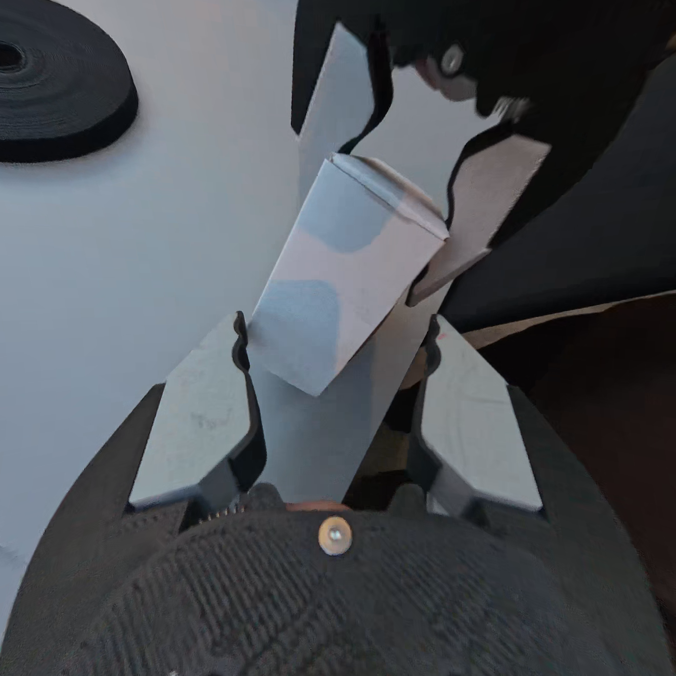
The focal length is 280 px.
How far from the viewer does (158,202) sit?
0.258 metres

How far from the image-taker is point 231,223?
0.895ft

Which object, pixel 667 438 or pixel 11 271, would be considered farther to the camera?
pixel 11 271

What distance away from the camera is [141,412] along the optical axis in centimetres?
7.8

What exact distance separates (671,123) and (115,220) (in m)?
0.496

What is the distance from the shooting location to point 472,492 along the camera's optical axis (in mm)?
60

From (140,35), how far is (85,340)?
361 millimetres

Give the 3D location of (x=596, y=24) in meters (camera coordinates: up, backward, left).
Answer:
(0.078, -0.070, -0.064)

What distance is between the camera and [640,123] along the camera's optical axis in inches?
11.11

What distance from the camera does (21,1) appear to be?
0.261 m

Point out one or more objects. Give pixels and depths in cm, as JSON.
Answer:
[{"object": "pale grey desk", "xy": [110, 256], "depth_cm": 23.0}]

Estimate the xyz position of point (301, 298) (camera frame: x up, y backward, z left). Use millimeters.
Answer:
(18, -133, 17)

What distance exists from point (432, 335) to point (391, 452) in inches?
38.49

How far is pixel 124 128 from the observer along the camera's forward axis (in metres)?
0.269

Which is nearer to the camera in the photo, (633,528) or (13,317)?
(633,528)

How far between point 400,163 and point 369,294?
0.336 m

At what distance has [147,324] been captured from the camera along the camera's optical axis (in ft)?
0.726

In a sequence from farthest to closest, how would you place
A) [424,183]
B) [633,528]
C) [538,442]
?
[424,183]
[633,528]
[538,442]
